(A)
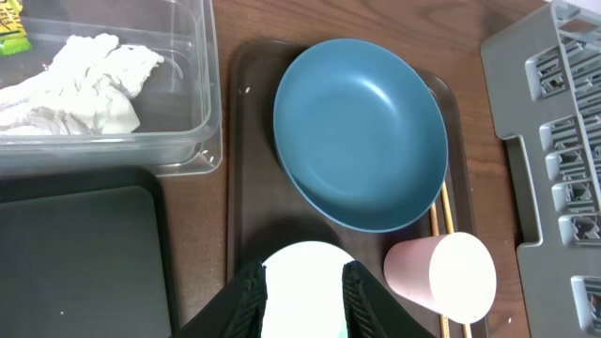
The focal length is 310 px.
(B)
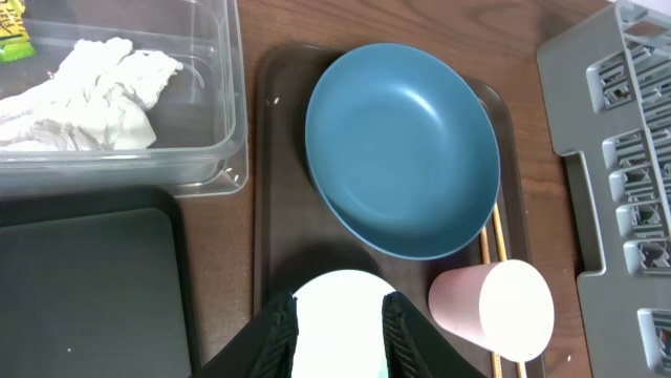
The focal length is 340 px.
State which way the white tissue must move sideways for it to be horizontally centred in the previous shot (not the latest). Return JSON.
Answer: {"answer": "right"}
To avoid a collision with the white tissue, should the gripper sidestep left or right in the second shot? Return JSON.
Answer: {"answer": "right"}
